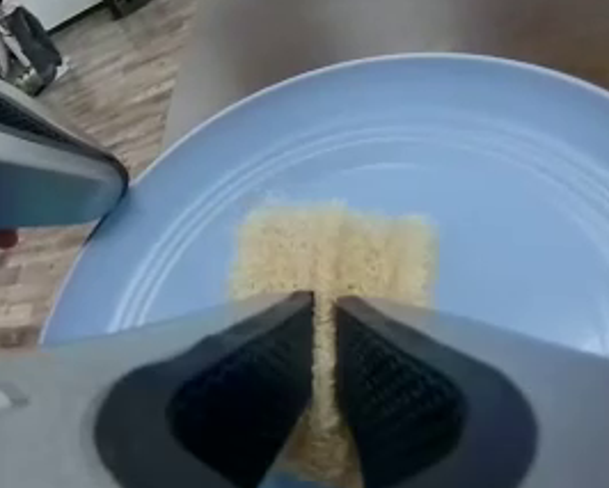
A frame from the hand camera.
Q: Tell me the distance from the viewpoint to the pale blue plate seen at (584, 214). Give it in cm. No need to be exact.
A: About 11 centimeters.
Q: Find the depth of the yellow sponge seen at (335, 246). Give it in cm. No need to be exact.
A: Approximately 12 centimeters.
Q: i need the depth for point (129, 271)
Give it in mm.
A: Depth: 151 millimeters.
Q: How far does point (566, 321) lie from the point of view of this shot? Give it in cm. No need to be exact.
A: Maybe 10 centimeters.
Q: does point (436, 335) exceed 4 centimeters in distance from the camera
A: Yes.
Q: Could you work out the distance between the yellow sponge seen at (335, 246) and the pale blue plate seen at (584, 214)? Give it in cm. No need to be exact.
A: About 9 centimeters, straight-line.
